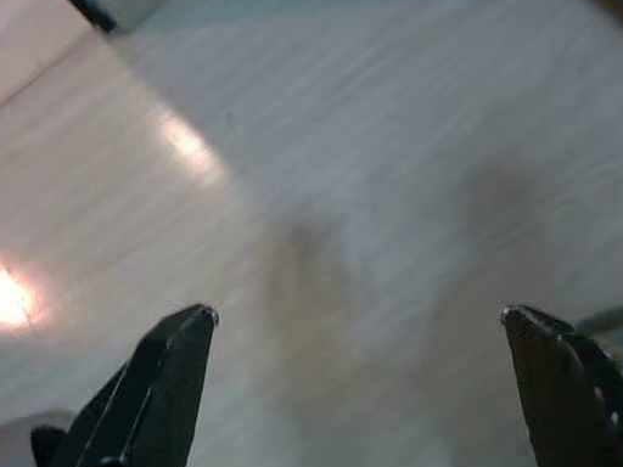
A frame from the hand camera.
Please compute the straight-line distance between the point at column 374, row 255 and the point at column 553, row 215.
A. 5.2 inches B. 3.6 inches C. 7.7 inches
C
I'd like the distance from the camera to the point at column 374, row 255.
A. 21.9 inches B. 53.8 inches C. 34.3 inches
A
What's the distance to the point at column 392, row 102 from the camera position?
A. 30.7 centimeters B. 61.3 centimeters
B
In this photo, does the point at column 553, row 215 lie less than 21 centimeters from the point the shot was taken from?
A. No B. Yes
A
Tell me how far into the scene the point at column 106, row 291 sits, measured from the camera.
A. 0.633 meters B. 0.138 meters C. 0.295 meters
A
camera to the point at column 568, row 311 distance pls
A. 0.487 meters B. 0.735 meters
A
